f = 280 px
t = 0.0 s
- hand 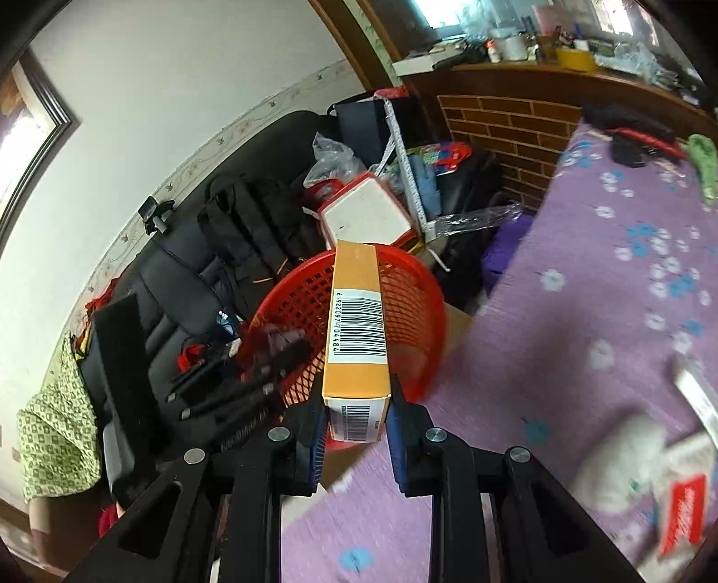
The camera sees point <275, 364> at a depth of 178 mm.
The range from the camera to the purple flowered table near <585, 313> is 176 mm.
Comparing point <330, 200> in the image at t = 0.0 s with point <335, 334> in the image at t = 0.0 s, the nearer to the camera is point <335, 334> in the image at t = 0.0 s.
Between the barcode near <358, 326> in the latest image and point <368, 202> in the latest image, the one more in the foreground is the barcode near <358, 326> in the latest image.
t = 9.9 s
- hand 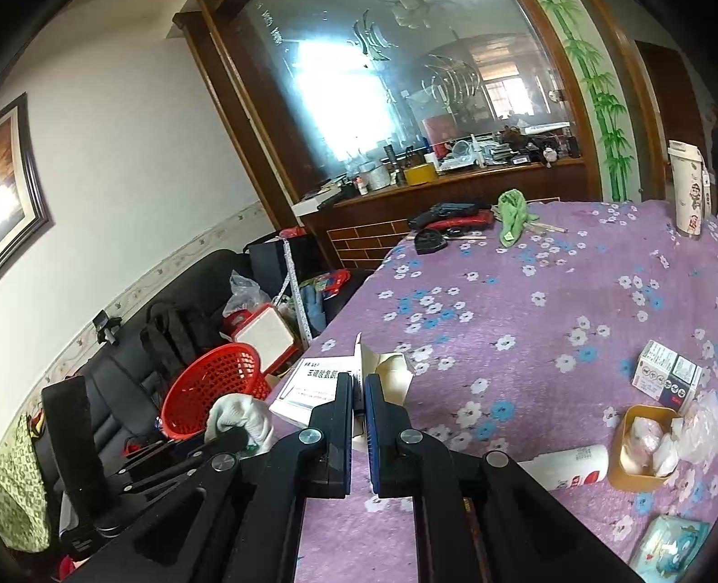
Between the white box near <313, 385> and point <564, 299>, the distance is 333 mm.
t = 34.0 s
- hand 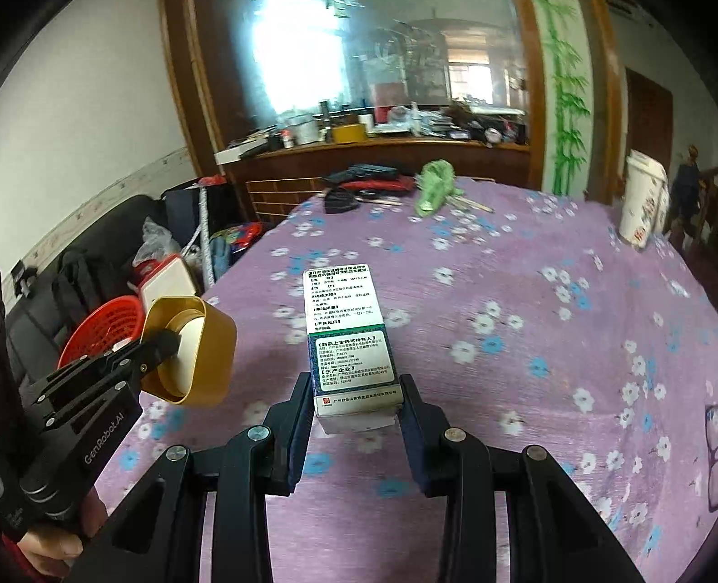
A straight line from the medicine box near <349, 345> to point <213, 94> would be 1359 mm long.
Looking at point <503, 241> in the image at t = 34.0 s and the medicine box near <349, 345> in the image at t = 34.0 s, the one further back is point <503, 241> in the image at t = 34.0 s.
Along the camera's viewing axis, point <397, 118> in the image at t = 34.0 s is 725 mm out.
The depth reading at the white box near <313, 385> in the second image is 155 mm.
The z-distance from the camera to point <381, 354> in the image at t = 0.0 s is 105 mm.
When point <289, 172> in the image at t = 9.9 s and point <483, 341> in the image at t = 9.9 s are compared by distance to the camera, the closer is point <483, 341> in the image at t = 9.9 s.
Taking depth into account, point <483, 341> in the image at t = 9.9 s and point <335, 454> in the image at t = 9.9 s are 279 mm apart.
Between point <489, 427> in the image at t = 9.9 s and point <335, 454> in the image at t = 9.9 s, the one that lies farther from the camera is point <489, 427> in the image at t = 9.9 s.
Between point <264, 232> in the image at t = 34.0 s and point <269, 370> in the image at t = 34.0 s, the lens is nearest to point <269, 370> in the image at t = 34.0 s.
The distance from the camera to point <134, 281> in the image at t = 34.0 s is 835 mm.
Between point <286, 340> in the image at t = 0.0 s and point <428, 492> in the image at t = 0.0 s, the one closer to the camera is point <428, 492> in the image at t = 0.0 s.
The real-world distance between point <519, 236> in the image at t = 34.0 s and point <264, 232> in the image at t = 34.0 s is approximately 896 mm.
